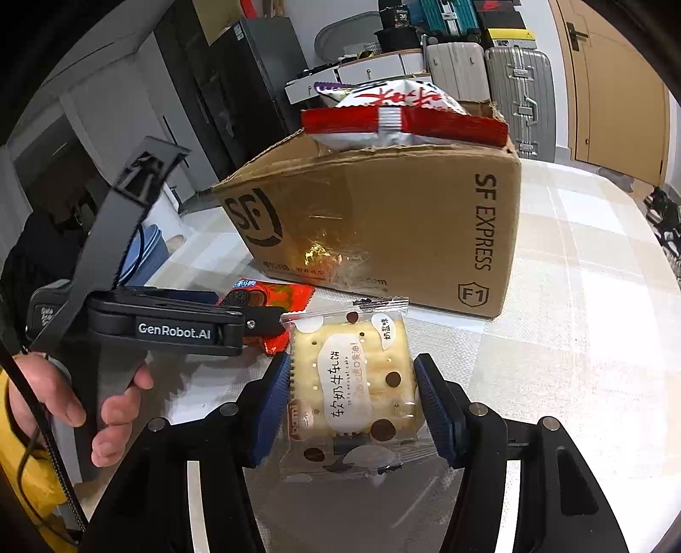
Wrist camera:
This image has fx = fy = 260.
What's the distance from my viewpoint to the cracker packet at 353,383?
The distance between the lens and the cracker packet at 353,383 is 10.8cm.
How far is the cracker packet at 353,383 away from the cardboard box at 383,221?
As the crow flies, the cracker packet at 353,383 to the cardboard box at 383,221 is 8.2cm.
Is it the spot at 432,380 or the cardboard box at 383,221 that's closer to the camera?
In the depth comparison of the spot at 432,380 and the cardboard box at 383,221, the closer one is the spot at 432,380.
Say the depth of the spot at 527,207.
The spot at 527,207 has a depth from the camera of 22.0cm.
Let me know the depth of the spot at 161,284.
In this image, the depth of the spot at 161,284 is roughly 33.3cm.
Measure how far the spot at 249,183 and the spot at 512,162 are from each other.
As the crow flies, the spot at 249,183 to the spot at 512,162 is 15.5cm.
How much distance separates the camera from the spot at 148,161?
The scene depth at the spot at 148,161 is 8.5cm.
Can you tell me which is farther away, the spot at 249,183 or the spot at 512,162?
In terms of distance to the camera, between the spot at 249,183 and the spot at 512,162 the larger belongs to the spot at 249,183.
